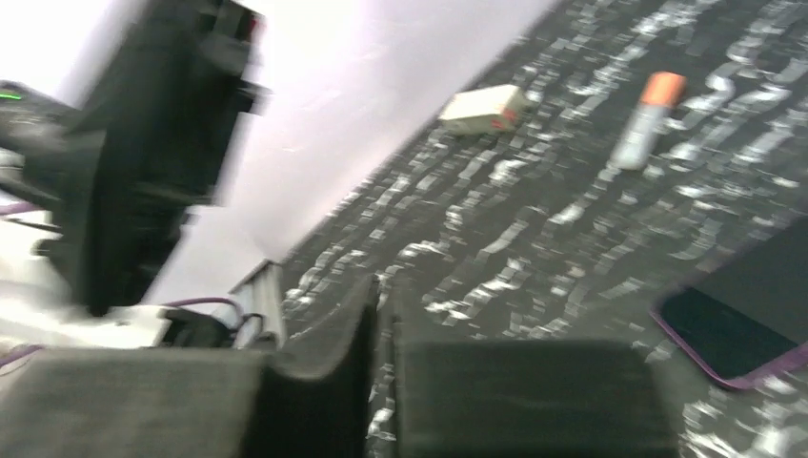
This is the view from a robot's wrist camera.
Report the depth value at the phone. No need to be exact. approx. 25 cm
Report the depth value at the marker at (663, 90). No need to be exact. approx. 40 cm
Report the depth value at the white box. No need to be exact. approx. 55 cm
